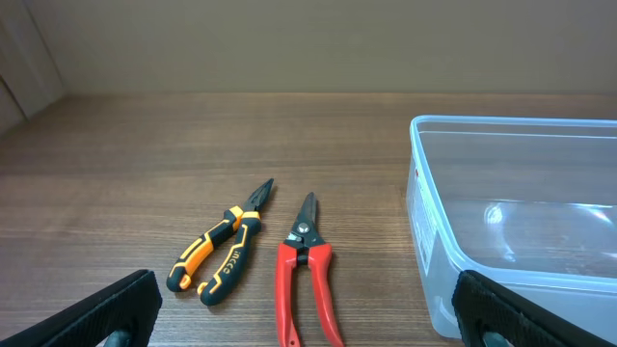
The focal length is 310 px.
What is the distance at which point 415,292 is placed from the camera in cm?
26.6

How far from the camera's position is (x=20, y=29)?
539 mm

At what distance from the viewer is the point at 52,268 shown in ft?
0.966

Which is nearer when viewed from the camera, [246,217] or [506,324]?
[506,324]

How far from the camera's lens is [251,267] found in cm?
29.1

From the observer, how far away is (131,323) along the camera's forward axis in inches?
3.22

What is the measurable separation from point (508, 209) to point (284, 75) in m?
0.434

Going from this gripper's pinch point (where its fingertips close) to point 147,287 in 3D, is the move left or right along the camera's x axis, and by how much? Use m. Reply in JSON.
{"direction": "left", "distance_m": 0.046}

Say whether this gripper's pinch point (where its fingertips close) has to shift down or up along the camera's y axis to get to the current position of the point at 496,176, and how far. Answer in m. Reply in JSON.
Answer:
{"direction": "up", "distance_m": 0.031}

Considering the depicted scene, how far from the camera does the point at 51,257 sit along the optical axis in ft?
1.000

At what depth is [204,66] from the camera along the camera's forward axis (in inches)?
23.48

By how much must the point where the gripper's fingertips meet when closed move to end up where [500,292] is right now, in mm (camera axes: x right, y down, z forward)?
(48, -5, -19)

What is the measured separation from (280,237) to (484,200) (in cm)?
23.0

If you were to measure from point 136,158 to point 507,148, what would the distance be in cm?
46.4

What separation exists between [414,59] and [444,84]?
3.15 inches

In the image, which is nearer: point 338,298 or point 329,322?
point 329,322

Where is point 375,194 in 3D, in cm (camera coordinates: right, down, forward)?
(7.7, 2.3, 36.9)

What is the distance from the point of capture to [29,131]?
51.5cm

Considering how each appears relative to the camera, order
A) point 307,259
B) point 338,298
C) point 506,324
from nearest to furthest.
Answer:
1. point 506,324
2. point 338,298
3. point 307,259

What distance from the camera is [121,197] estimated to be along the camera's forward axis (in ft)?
1.235

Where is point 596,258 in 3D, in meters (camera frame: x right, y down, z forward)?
(0.265, 0.078, 0.287)

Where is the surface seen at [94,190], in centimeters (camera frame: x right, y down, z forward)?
(-26.9, 2.0, 38.8)

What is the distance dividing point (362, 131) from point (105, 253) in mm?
365

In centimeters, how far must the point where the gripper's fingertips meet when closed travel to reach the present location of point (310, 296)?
18.5

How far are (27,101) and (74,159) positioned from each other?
230mm

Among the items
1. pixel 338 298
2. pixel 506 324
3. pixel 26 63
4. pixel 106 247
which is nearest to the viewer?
pixel 506 324

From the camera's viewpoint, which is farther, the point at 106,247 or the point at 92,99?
the point at 92,99
